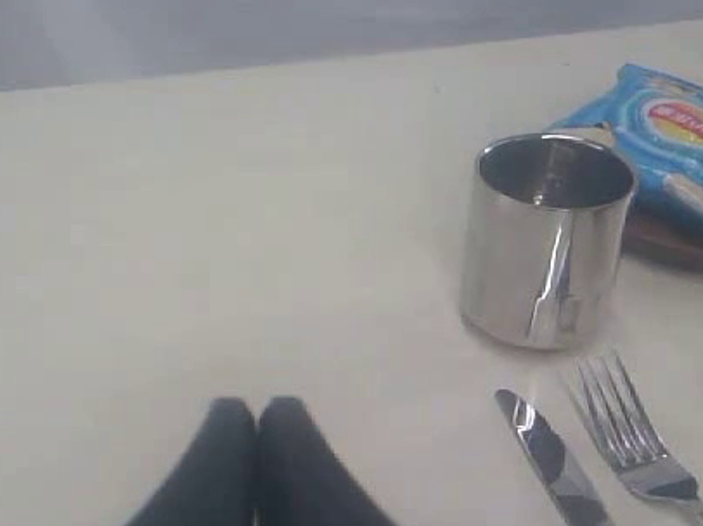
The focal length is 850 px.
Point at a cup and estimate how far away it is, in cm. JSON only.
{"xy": [548, 243], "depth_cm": 34.9}
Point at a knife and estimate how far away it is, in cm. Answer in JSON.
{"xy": [554, 464], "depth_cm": 33.3}
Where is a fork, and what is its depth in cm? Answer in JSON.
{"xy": [617, 421], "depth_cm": 35.0}
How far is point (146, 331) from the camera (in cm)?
40.9
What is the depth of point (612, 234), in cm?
35.3
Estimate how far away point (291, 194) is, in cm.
51.2
